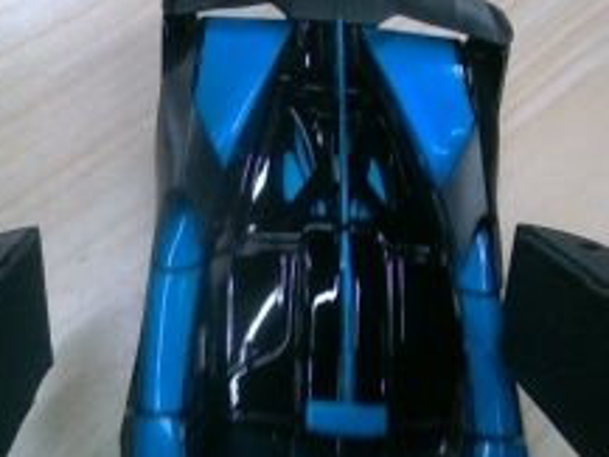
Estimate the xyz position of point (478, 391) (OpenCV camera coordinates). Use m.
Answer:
(0.025, 0.024, 0.094)

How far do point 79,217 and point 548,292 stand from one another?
0.299 feet

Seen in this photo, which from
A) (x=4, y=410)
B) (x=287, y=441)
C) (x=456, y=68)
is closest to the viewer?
(x=4, y=410)

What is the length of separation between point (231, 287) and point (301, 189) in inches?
0.85

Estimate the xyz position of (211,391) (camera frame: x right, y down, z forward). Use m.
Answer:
(-0.015, 0.026, 0.095)

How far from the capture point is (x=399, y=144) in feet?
0.376

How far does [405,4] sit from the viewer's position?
12.4cm

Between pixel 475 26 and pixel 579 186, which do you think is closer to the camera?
pixel 475 26

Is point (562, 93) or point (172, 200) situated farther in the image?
point (562, 93)

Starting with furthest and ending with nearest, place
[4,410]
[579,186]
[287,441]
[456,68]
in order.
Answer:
[579,186], [456,68], [287,441], [4,410]

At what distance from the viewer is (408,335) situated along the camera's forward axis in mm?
103

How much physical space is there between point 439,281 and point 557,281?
0.022m

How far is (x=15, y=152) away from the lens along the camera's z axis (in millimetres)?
130

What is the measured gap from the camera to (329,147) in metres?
0.112

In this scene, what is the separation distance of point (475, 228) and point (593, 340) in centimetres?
3.3

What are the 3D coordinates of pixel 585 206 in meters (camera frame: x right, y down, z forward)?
(0.064, -0.005, 0.152)

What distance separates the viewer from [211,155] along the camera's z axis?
0.108m

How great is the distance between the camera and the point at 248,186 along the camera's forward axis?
0.350 ft

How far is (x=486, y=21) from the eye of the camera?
0.125 meters

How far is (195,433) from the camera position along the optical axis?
0.093 meters

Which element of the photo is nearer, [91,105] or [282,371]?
[282,371]

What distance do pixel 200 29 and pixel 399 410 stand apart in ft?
0.257
